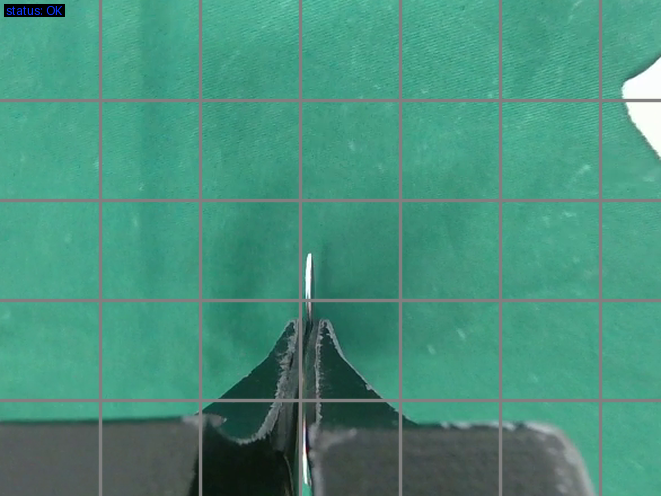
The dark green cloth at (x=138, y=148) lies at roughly 144 mm from the camera.
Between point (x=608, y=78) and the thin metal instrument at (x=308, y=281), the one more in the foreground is point (x=608, y=78).
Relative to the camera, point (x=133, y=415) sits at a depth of 184 mm.
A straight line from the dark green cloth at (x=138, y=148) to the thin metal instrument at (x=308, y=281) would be 71 mm long.
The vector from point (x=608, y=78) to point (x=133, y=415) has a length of 208 mm.
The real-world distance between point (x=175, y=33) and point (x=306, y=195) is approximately 62 mm.
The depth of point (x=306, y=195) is 142 mm.
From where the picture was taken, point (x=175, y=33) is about 131 mm away.
